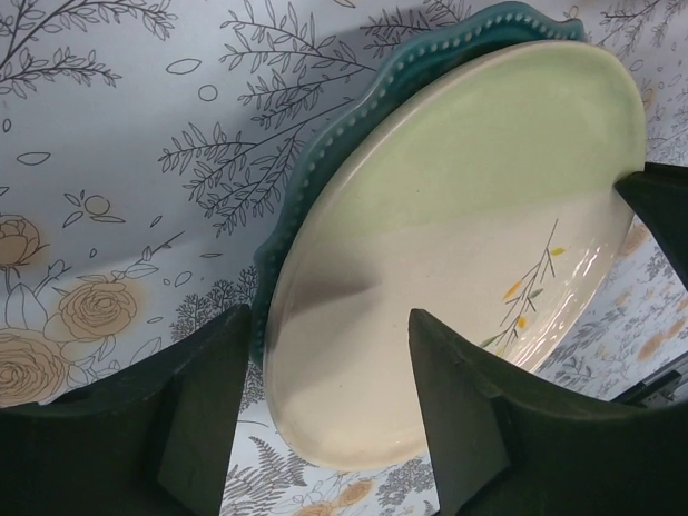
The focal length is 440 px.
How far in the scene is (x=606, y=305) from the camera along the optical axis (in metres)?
0.377

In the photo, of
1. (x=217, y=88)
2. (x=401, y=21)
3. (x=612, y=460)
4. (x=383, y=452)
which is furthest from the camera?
(x=383, y=452)

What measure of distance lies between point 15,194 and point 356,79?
0.127 metres

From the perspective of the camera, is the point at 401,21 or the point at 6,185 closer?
the point at 6,185

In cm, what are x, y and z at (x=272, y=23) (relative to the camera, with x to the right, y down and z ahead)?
(-2.5, -8.1, 15.0)

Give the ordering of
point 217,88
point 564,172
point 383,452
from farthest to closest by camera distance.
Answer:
1. point 383,452
2. point 564,172
3. point 217,88

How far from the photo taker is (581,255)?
237 millimetres

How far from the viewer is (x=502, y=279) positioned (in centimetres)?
21.2

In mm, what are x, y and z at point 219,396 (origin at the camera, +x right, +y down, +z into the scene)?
(-31, 35, 108)

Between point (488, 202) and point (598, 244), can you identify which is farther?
point (598, 244)

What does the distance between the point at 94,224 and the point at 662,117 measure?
1.088 ft

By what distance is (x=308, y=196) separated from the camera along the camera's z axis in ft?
0.422

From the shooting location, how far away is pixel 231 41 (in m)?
0.146

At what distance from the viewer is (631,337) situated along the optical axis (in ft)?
1.446

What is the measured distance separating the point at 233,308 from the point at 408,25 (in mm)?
129

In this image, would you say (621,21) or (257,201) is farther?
(621,21)

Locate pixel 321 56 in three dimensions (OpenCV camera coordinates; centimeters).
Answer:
(-0.9, -7.5, 16.3)

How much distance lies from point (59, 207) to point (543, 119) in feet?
0.588

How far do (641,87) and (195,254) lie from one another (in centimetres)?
26.9

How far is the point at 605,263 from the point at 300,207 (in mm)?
197

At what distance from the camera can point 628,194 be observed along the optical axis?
0.219 metres

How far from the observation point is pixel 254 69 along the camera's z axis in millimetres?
154

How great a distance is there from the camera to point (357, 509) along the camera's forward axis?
13.50 inches
